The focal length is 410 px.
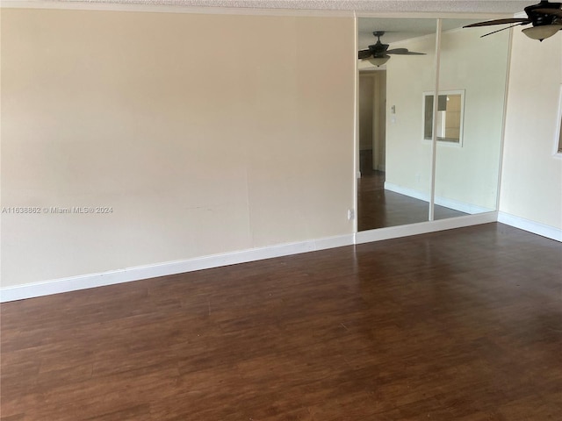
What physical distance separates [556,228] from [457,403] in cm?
322

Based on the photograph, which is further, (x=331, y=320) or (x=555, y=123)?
(x=555, y=123)

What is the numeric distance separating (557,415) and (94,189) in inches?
139

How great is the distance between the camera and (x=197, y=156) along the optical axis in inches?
150

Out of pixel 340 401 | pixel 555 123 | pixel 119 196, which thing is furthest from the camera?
pixel 555 123

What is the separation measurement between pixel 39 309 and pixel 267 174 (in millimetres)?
2284

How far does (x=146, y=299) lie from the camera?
11.4ft

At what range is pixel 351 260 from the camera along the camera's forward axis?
416 centimetres

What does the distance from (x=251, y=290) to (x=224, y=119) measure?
62.6 inches

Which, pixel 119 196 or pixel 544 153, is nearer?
pixel 119 196

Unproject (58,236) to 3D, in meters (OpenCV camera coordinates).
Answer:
(-1.91, 0.22, 3.53)

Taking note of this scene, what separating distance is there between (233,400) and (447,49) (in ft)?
14.0

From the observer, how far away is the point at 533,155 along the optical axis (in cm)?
464

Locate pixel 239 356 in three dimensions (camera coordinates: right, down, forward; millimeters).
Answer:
(-267, 935, 2635)

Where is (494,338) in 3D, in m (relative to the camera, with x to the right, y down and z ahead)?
(1.41, 0.84, 2.71)

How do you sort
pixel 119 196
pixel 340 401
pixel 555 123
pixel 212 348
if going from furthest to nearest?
pixel 555 123 → pixel 119 196 → pixel 212 348 → pixel 340 401

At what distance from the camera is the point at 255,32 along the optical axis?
3779 millimetres

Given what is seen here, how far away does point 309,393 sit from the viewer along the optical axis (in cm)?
226

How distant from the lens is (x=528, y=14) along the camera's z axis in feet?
9.72

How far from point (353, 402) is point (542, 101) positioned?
13.1ft

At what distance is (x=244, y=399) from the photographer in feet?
7.35

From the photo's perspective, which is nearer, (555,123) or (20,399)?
(20,399)

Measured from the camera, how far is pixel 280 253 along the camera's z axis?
14.1 ft
